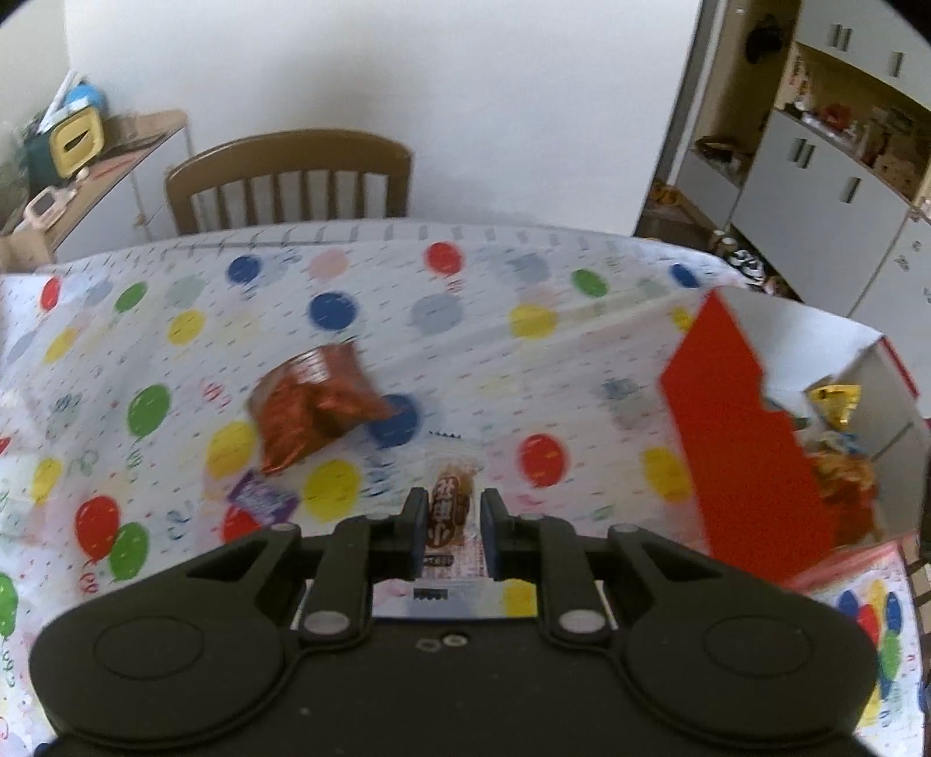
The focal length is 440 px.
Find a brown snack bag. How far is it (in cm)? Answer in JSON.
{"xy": [318, 395], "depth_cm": 25.0}
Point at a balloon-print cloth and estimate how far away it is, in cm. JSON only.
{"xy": [525, 343], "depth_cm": 36.4}
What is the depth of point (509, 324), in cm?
37.7
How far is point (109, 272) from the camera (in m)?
0.380
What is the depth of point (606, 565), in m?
0.090
